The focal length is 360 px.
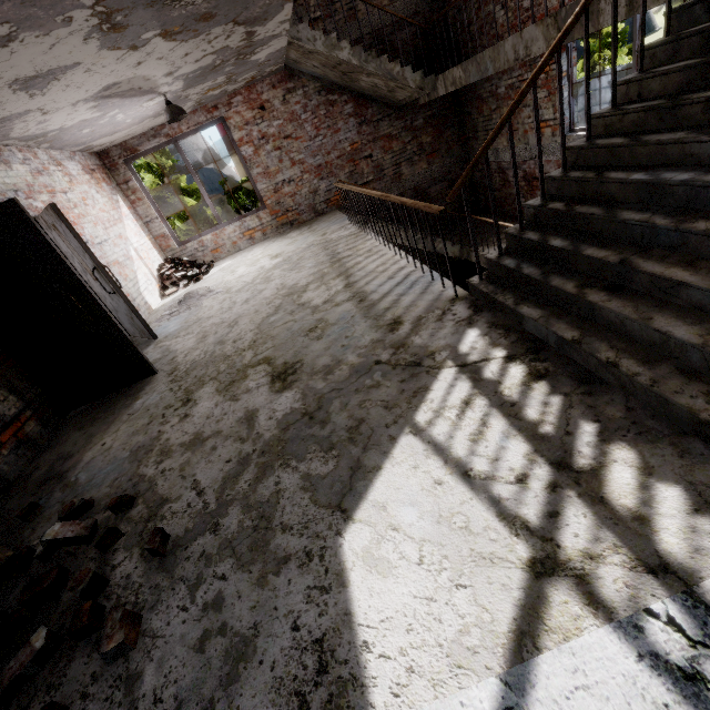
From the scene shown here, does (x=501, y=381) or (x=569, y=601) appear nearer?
(x=569, y=601)

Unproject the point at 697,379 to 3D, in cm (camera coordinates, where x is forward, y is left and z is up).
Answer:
(157, -151, -11)

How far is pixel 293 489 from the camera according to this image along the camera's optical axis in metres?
2.08

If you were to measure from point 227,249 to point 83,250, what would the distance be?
498cm

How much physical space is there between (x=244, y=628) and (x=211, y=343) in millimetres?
3630

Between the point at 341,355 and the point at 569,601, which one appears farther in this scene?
the point at 341,355

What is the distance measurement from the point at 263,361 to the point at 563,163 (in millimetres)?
3094

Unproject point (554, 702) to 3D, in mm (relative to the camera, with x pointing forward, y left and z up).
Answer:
(1050, -589, -1028)

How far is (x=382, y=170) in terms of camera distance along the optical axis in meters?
9.59

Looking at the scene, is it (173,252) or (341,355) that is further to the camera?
(173,252)

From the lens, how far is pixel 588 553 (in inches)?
51.9

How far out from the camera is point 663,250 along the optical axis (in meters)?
1.95

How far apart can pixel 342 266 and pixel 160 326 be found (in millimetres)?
3475

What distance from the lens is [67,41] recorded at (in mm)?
3455

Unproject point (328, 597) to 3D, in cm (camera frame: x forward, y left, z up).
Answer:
(152, 11, -104)

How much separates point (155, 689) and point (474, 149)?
446 inches

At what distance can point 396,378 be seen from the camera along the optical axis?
8.51 ft

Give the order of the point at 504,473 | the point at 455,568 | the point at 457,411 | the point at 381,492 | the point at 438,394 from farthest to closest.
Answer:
the point at 438,394 > the point at 457,411 > the point at 381,492 > the point at 504,473 > the point at 455,568

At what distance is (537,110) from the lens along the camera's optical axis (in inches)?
98.7

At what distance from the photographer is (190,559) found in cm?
194

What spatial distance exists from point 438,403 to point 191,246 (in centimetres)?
931

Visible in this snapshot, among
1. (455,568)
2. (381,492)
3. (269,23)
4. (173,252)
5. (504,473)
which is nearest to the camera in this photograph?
(455,568)

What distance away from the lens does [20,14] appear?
2.83 metres
